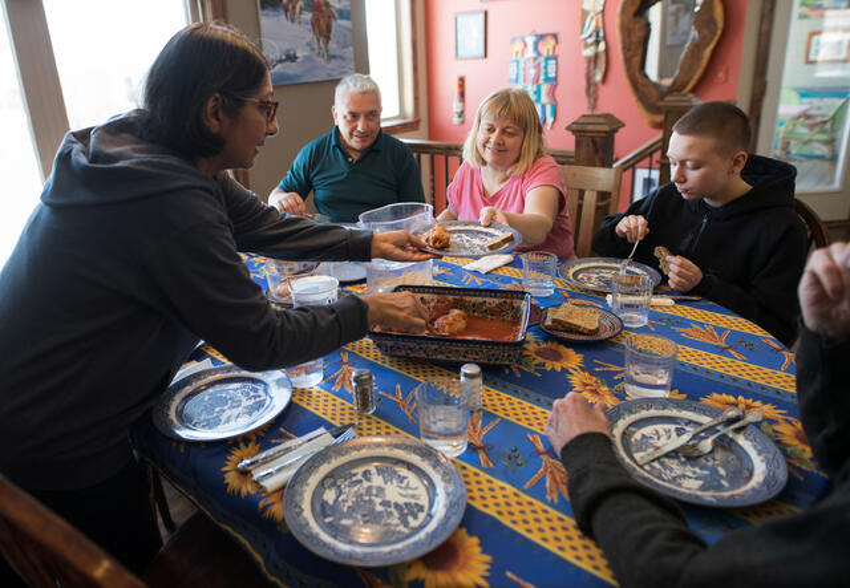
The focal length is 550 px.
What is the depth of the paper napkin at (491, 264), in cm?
191.6
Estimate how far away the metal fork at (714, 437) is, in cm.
94.1
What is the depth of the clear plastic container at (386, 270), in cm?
187.2
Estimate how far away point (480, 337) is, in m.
1.309
